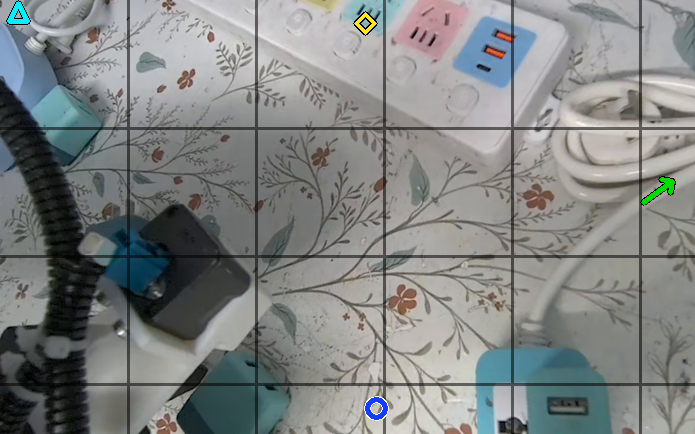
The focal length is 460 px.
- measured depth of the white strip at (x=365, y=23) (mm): 285
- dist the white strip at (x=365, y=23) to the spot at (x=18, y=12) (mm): 403
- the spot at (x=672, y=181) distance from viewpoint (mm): 193
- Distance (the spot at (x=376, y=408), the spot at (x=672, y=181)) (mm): 178
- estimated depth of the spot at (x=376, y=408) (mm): 239
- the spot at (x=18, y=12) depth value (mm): 504
